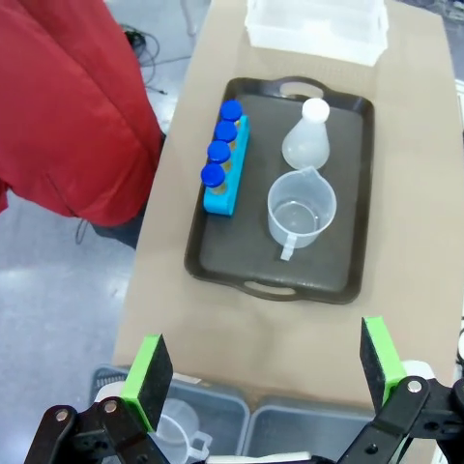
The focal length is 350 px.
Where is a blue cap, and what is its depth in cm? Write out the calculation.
Position in the image: (213, 174)
Opposite edges: (213, 163), (213, 188)
Apparent span = 188 - 163 = 25 px
Physical span ~ 3.5 cm
Depth = focal length * physical span / apparent span = 350 * 3.5 / 25 = 49.0 cm
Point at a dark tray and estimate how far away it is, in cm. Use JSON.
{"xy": [232, 250], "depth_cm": 58.4}
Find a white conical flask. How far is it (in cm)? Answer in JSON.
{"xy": [304, 147], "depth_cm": 54.4}
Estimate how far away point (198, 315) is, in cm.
56.8
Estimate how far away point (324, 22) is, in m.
0.686
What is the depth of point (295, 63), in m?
0.665
